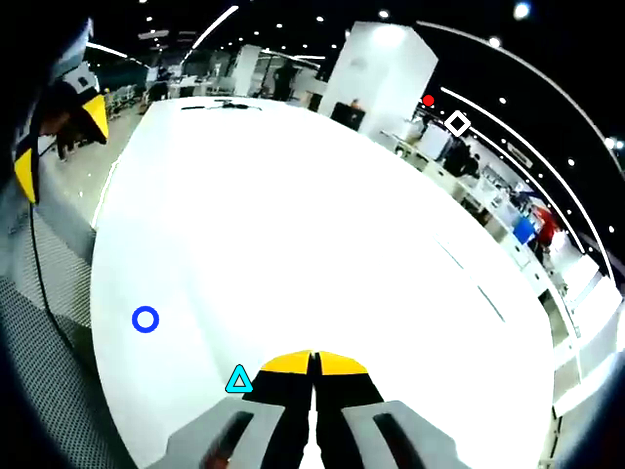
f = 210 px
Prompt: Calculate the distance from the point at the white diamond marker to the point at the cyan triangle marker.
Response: 579.4 centimeters.

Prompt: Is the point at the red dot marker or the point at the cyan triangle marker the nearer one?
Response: The point at the cyan triangle marker.

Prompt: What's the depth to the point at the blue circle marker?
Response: 13.2 centimeters.

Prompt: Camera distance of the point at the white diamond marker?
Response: 340.5 centimeters.

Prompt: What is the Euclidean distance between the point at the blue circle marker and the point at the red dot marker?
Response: 603.3 centimeters.

